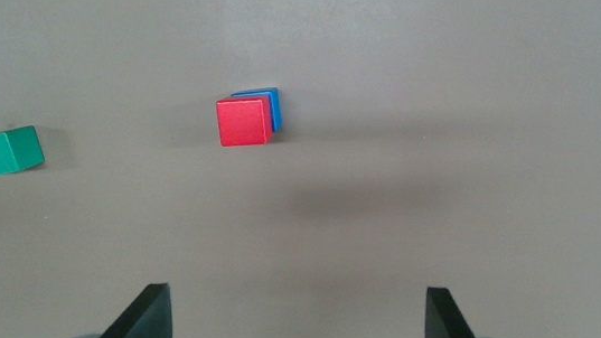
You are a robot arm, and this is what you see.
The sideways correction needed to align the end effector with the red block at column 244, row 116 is 8 cm left.
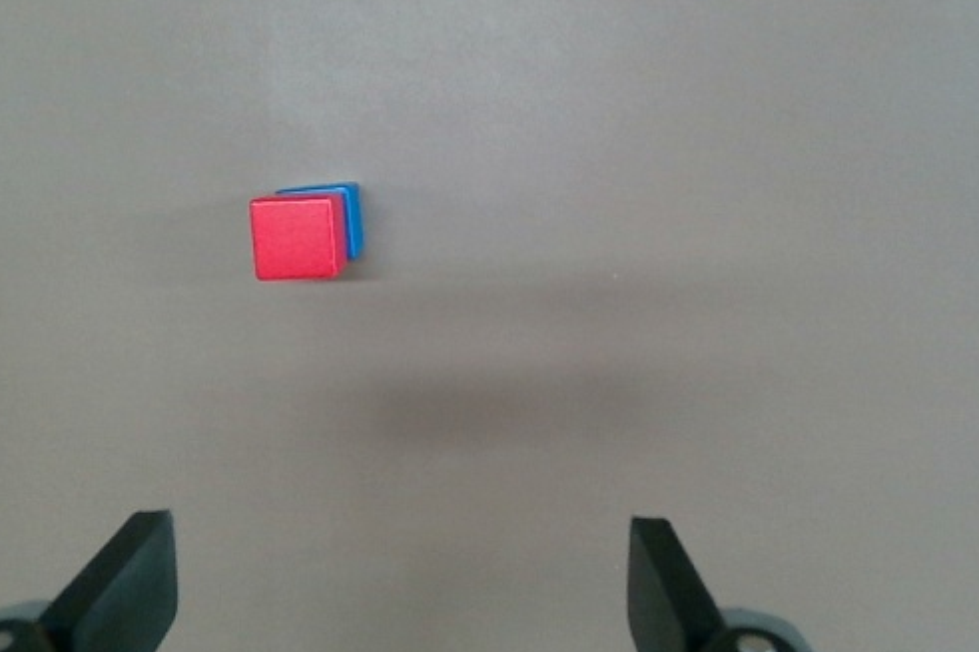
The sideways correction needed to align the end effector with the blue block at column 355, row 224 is 6 cm left.
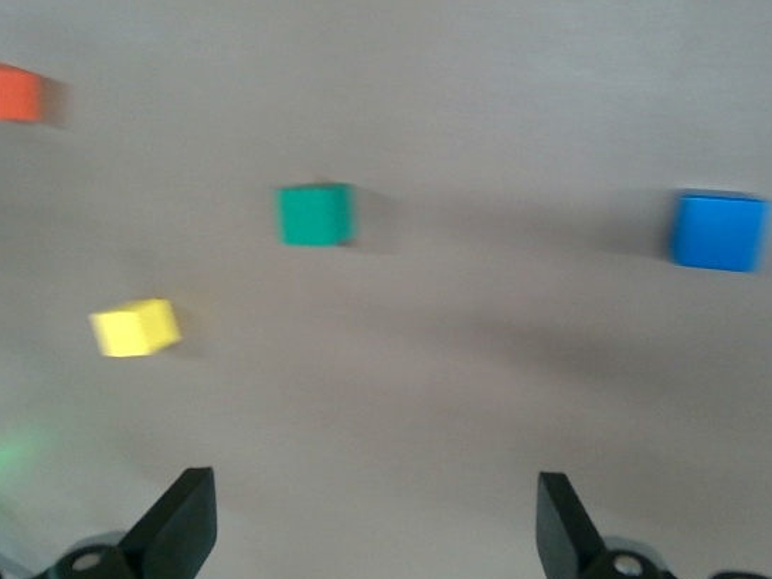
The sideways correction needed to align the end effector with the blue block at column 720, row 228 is 22 cm right.
